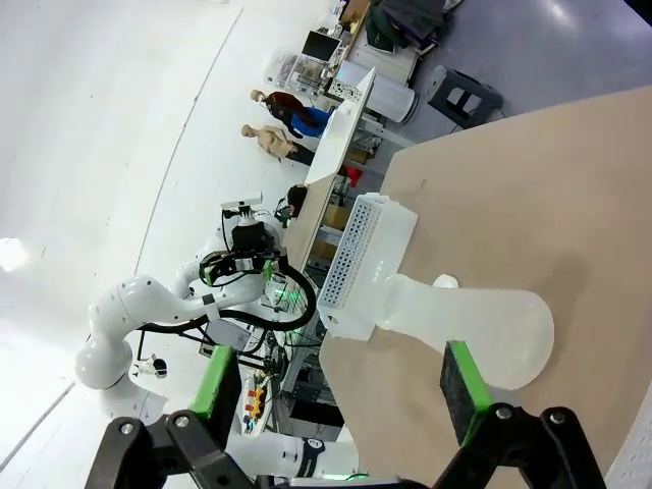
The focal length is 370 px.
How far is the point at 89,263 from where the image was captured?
3.804 metres

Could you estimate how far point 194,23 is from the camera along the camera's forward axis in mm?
3588

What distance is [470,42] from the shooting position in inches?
100.94

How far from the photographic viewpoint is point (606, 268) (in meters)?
0.267

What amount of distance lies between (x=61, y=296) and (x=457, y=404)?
5029 mm

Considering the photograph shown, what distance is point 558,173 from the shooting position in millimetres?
362

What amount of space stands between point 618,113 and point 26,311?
5.236 meters

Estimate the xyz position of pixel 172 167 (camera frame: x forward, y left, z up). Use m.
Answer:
(3.869, 1.789, 0.952)

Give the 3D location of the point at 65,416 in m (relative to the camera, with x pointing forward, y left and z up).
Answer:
(2.456, 2.360, -1.471)

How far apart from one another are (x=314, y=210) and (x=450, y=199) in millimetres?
1314

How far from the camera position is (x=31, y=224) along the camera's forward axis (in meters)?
3.508

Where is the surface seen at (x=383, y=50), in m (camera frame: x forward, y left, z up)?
(3.199, -0.518, 1.950)

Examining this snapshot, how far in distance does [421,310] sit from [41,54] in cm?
528.9

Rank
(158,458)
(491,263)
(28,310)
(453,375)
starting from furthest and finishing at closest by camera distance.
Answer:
(28,310)
(491,263)
(453,375)
(158,458)

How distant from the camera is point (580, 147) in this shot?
33.6cm

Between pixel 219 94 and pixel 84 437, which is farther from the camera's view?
pixel 219 94

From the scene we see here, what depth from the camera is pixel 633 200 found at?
0.830 feet

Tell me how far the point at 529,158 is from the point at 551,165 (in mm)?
50

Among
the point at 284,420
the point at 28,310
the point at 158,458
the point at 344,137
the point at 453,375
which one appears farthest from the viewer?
the point at 28,310

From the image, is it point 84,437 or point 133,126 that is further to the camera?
point 133,126

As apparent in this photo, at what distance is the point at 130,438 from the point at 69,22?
531.6 centimetres

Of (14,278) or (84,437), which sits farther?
(14,278)

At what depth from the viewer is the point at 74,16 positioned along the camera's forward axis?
10.303 ft
